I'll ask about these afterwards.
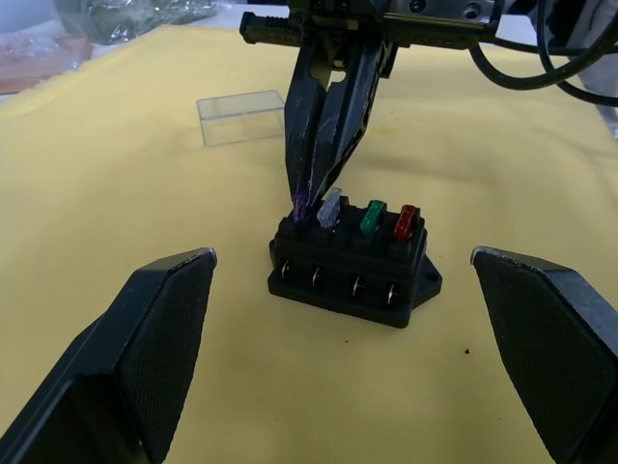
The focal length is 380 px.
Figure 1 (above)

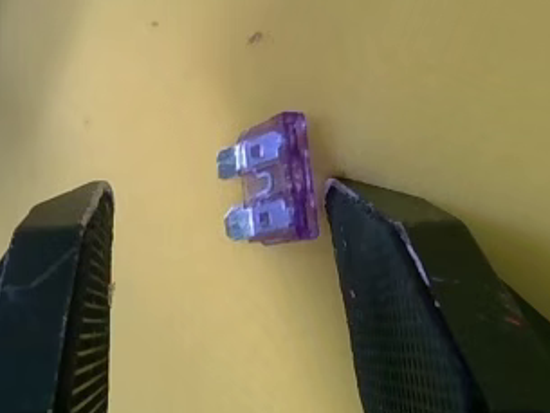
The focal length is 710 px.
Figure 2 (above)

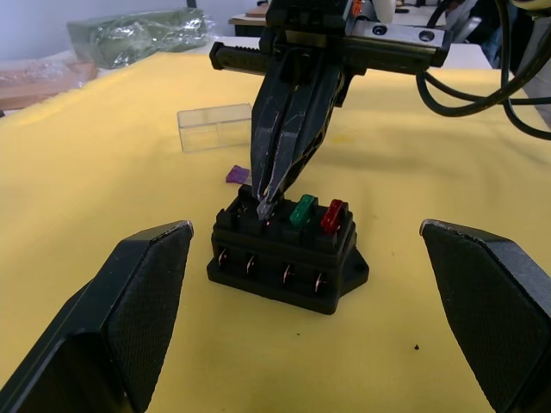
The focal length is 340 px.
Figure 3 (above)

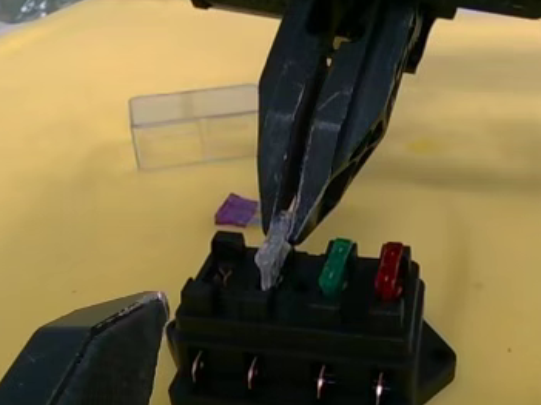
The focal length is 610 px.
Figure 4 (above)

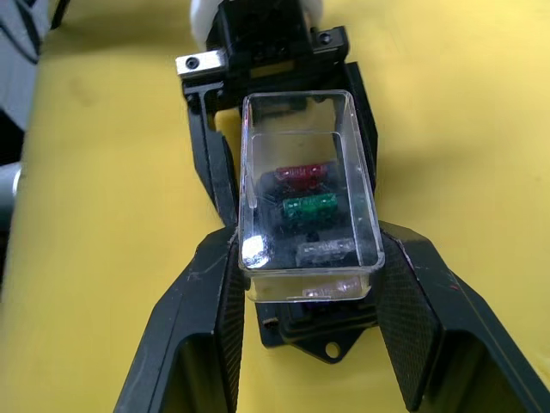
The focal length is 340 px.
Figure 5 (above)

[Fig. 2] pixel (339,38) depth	4.2 in.
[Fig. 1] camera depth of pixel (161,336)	2.7 in.
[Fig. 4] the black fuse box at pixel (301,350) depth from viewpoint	6.4 in.
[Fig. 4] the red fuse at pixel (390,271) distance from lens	6.4 in.
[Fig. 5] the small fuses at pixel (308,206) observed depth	3.8 in.
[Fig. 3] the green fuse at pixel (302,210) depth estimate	6.6 in.
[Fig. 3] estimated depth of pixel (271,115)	6.2 in.
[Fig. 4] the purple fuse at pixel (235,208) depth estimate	10.6 in.
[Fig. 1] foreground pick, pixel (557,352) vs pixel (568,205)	Pixel (557,352).
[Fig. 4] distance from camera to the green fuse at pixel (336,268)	6.6 in.
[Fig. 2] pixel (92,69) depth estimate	6.2 in.
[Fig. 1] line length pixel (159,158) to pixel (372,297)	7.9 in.
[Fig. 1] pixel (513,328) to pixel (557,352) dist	0.6 in.
